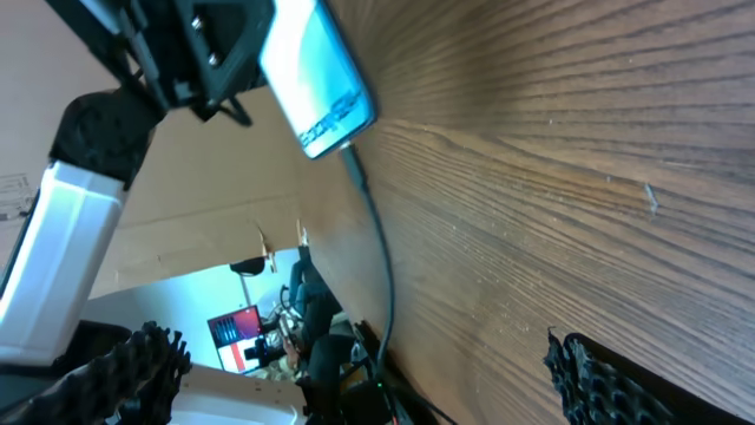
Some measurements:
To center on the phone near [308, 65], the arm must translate left.
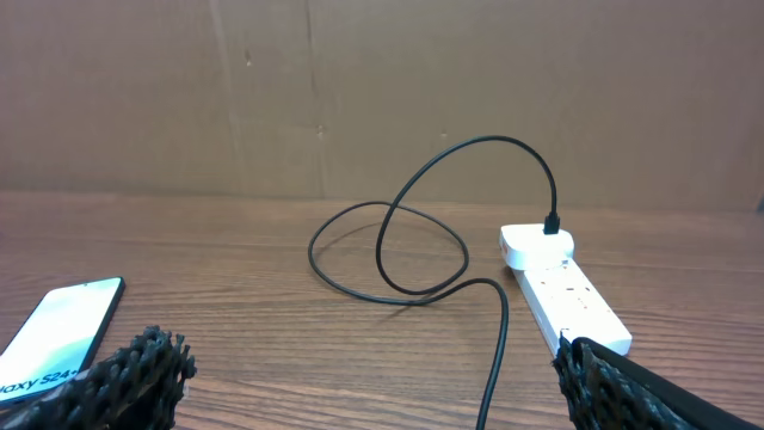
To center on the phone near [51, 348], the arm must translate left.
